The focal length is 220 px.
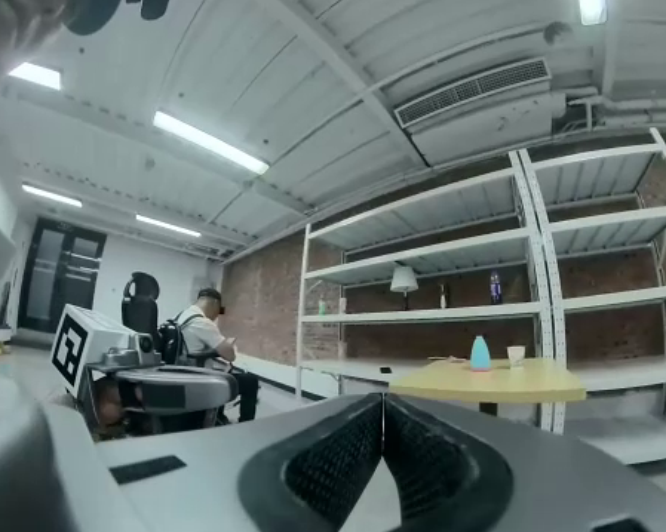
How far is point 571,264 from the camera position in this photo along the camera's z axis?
1.09m

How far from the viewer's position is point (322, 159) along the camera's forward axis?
263.6 cm

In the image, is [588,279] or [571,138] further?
[571,138]

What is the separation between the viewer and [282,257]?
3822mm

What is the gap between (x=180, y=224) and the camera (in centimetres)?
395.9

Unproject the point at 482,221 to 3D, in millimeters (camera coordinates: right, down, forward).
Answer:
(1276, -415, 1657)

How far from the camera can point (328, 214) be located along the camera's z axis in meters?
3.25

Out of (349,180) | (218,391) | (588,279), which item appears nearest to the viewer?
(218,391)

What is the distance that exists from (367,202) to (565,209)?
7.230 feet

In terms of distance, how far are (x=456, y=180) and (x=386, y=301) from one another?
1.46 m

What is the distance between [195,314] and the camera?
1.39 m

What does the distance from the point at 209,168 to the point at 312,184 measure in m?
1.33

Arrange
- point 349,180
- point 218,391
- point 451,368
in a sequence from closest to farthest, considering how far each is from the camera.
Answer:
point 218,391 → point 451,368 → point 349,180

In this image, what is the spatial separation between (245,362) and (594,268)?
16.140 feet

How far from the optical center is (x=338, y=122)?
6.822ft

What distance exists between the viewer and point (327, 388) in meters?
2.40

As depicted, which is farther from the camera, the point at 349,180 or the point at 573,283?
the point at 349,180

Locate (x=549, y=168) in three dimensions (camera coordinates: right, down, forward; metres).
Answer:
(1.243, -0.632, 0.902)

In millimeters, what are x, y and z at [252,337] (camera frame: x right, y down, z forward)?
(-1465, 1244, 3941)

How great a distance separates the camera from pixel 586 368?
751 millimetres

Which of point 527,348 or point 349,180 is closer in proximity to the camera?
point 527,348

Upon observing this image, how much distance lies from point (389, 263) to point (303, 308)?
94.8 cm

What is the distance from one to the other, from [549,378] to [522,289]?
119.1 centimetres
